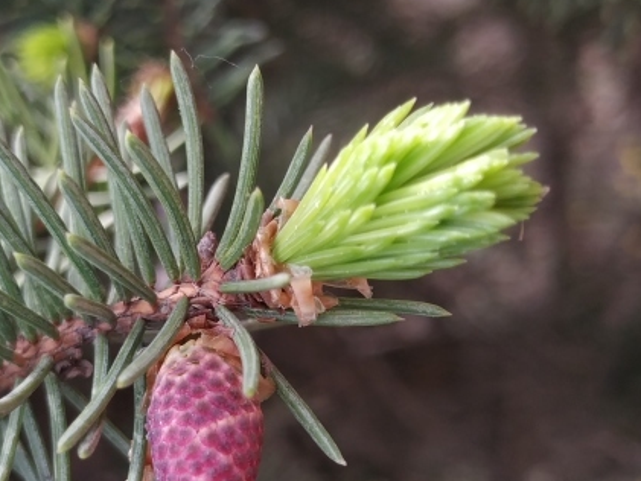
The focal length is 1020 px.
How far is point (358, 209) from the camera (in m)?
0.12
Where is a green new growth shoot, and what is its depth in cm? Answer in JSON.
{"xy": [411, 195], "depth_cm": 11.9}
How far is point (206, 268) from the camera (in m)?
0.13
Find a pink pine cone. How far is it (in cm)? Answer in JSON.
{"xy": [204, 439], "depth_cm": 12.0}
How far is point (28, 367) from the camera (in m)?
0.14
